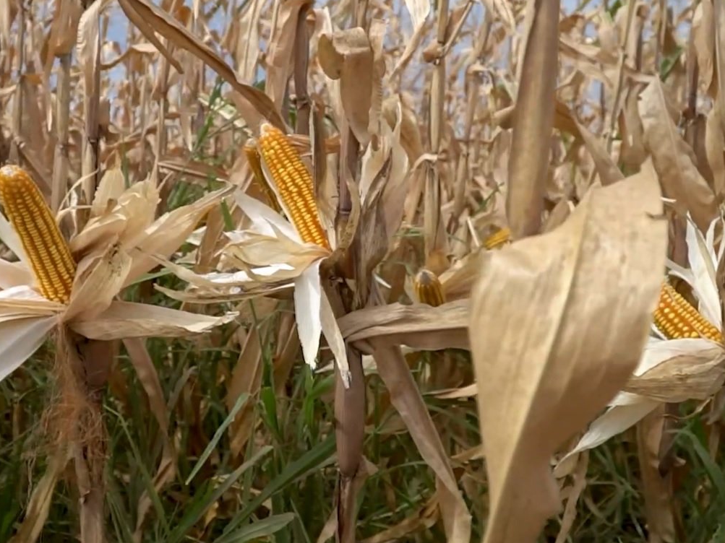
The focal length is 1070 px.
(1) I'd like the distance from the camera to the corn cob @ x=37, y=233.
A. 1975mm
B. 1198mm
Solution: B.
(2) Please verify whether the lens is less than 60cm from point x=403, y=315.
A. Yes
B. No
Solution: B.
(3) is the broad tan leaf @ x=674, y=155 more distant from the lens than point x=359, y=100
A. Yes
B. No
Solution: A.
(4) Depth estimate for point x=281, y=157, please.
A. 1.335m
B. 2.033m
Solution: A.
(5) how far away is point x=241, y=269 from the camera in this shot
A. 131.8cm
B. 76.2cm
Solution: A.
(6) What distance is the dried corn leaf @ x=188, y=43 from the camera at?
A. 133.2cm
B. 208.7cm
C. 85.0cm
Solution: A.
